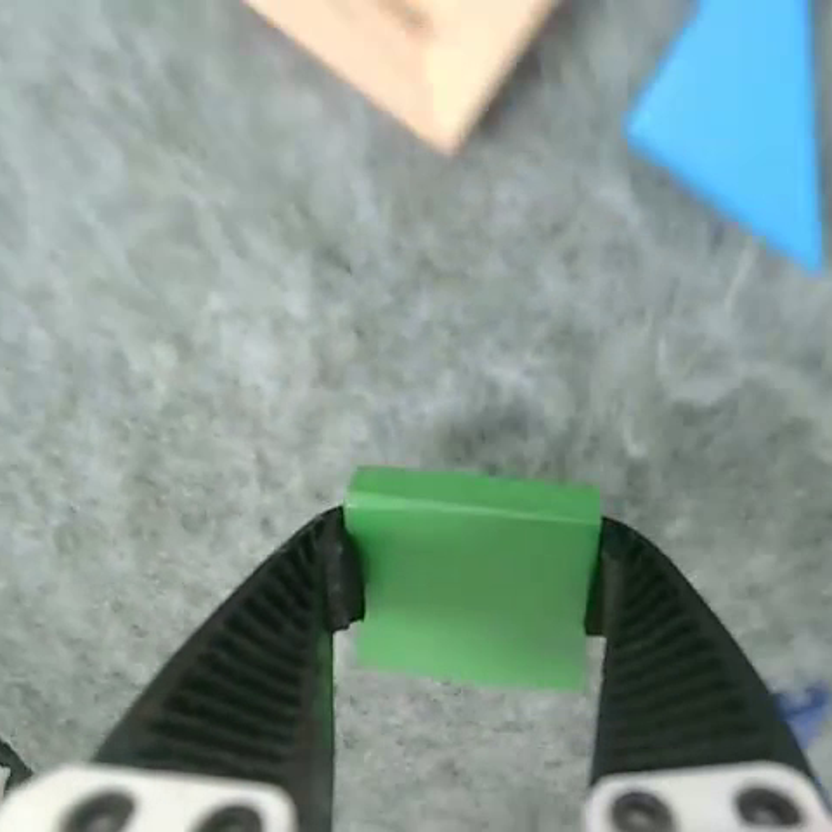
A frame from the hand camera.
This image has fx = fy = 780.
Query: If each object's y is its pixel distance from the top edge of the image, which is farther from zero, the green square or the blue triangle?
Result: the green square
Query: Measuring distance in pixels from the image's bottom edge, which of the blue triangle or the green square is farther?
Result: the blue triangle
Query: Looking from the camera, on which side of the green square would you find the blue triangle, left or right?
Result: right
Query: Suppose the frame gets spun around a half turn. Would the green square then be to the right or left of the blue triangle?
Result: right
